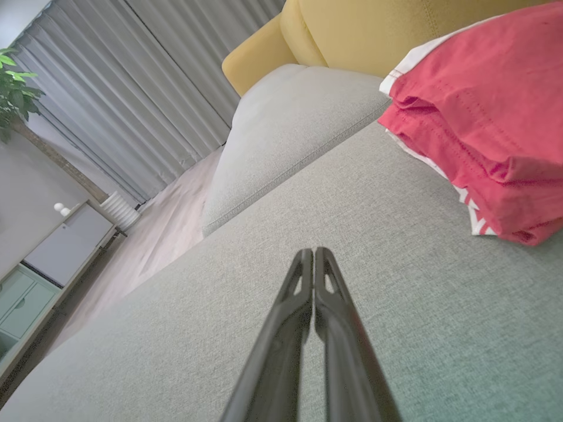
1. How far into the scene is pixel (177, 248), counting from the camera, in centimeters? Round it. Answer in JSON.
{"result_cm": 177}
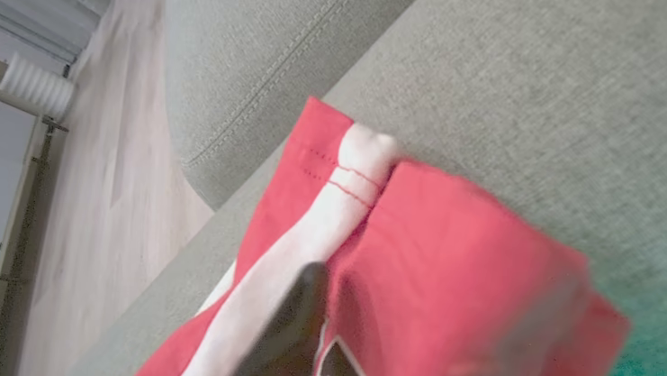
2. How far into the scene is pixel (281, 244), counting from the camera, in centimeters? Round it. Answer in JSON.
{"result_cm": 12}
